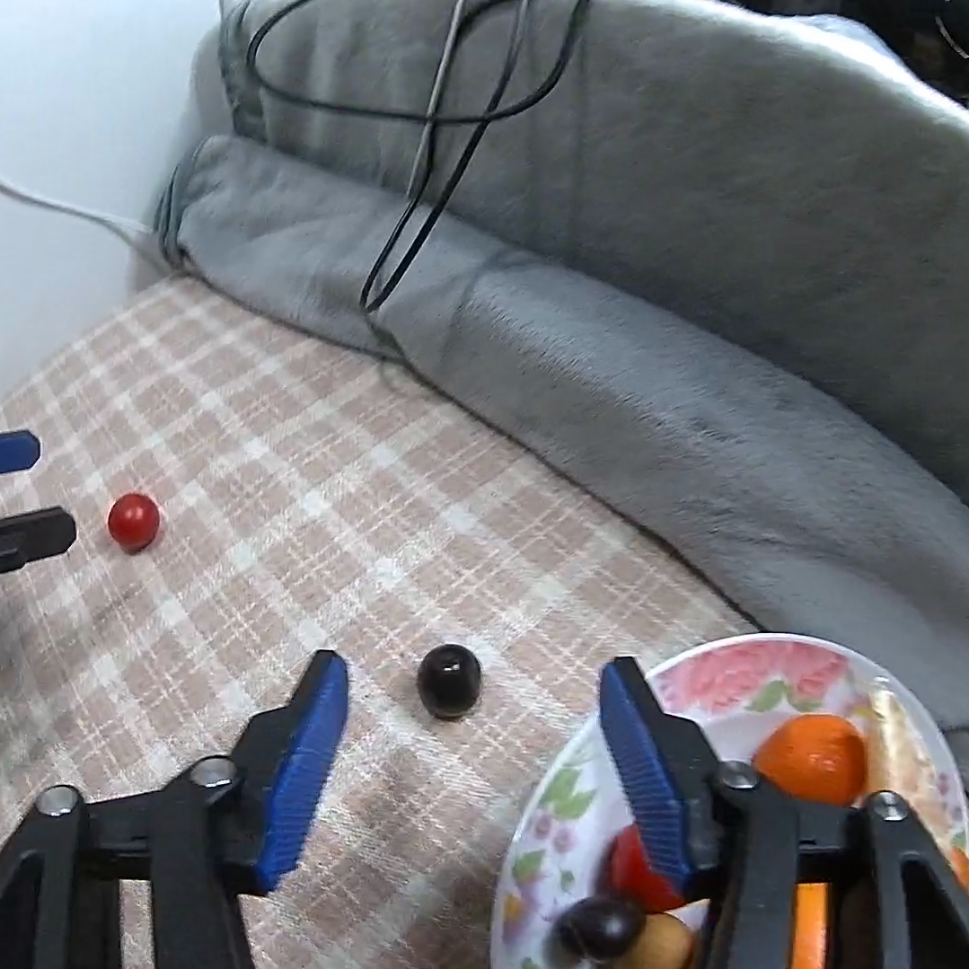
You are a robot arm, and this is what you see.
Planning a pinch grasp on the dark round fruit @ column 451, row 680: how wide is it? 2.2 centimeters
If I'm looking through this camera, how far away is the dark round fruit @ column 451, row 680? 17.6 centimeters
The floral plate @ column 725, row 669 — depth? 16.4 centimeters
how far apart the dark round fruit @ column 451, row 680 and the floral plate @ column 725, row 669 9.1 centimeters
